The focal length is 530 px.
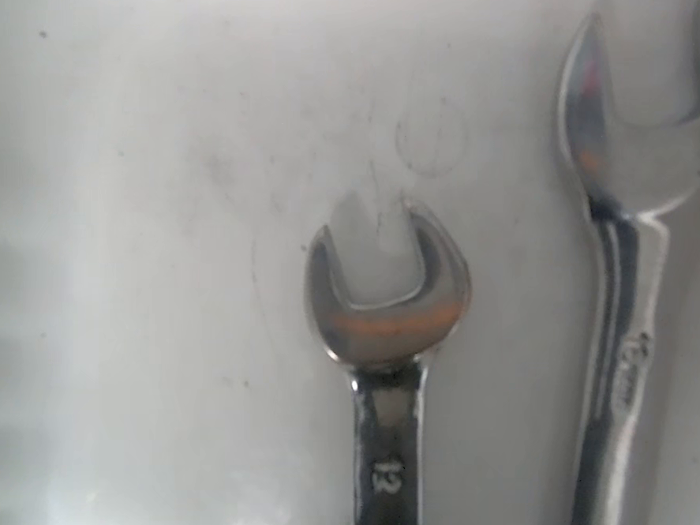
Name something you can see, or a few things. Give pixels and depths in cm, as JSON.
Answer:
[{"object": "smaller wrench", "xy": [386, 481], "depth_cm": 8.2}, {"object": "larger wrench", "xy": [618, 365], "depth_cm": 8.8}]

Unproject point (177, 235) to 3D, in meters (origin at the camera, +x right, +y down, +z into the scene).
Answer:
(-0.030, -0.004, 0.093)

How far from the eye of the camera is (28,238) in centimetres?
9.3

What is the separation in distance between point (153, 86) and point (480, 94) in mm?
54

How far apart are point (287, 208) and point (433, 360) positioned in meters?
0.03

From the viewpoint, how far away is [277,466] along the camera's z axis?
9.7 centimetres

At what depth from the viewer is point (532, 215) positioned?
90 mm

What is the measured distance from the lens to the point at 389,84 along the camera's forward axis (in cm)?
9.0

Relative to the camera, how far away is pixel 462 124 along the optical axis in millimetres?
89

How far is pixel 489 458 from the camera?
0.10 metres

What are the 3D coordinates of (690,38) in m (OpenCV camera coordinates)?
(0.053, -0.032, 0.084)

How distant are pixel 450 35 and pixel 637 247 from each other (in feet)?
0.14

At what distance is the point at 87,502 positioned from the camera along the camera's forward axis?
9.9 cm

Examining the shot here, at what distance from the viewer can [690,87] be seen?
8.4 cm

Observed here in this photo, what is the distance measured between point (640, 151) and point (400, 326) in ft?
0.15
